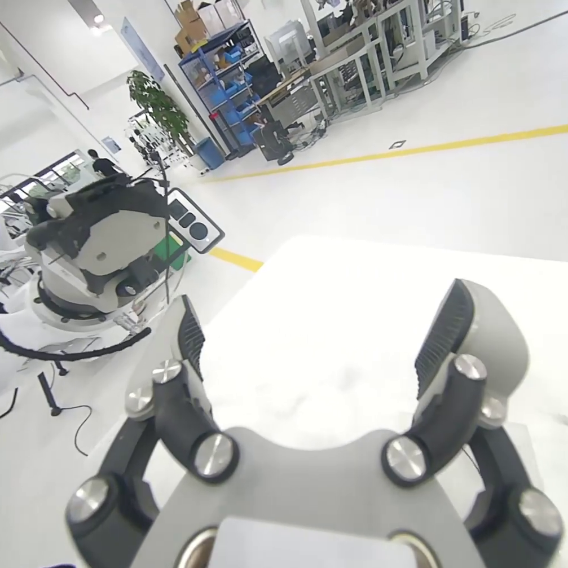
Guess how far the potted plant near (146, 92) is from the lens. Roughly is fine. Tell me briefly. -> About 4.1 metres.
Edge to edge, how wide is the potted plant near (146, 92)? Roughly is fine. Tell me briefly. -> Somewhere near 0.5 metres.
